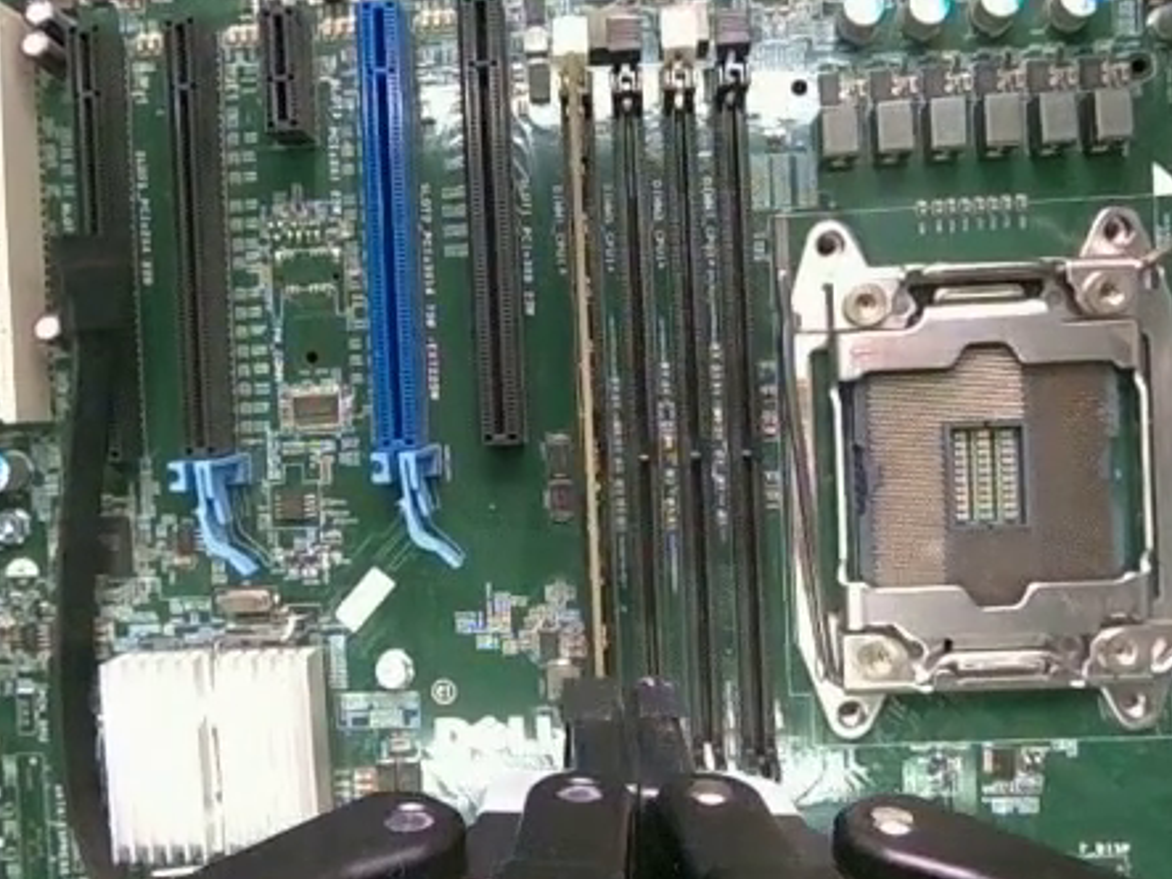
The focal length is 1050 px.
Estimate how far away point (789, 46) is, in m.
0.212
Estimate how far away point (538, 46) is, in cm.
21.5
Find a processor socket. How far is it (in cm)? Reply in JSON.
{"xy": [985, 507], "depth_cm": 20.8}
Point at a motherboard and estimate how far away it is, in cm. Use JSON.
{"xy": [644, 184], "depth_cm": 21.3}
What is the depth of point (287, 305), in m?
0.220
